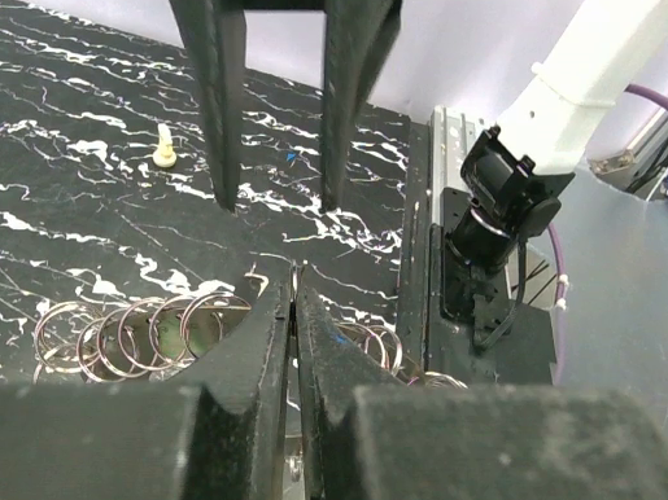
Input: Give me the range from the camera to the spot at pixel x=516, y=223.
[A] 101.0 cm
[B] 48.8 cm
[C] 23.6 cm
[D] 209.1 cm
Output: B
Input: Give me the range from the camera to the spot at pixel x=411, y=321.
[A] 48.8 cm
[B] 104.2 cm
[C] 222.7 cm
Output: A
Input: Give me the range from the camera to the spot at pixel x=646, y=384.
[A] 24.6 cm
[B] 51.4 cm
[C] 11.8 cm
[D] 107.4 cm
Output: B
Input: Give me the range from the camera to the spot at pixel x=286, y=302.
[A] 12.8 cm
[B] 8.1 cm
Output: A
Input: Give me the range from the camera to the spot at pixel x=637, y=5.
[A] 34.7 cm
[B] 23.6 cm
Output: A
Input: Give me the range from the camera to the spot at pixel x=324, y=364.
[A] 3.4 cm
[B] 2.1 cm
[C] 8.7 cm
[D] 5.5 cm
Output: C
